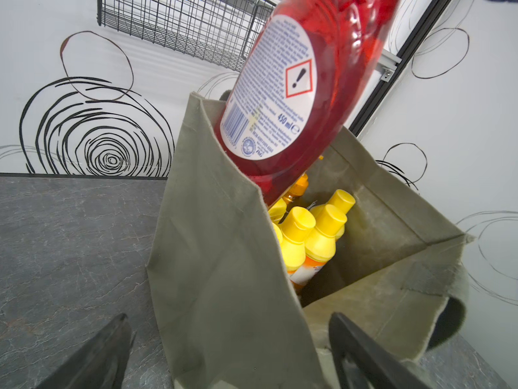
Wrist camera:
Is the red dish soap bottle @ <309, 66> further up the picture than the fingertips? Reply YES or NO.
YES
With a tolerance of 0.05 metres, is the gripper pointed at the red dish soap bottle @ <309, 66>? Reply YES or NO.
NO
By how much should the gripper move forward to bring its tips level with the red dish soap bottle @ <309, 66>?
About 8.0 centimetres
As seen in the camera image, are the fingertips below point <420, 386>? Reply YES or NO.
NO
